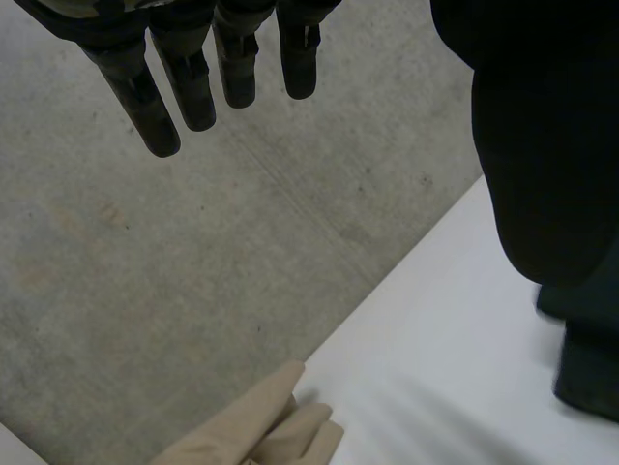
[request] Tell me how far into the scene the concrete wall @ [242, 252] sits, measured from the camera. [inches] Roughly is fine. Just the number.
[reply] 26
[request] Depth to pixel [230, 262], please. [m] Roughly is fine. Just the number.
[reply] 0.65
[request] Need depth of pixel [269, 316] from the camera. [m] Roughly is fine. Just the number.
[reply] 0.66
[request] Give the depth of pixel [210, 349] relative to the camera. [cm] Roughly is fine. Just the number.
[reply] 64
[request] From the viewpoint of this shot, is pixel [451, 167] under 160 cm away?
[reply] yes
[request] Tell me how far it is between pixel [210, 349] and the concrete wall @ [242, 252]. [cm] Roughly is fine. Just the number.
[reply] 17
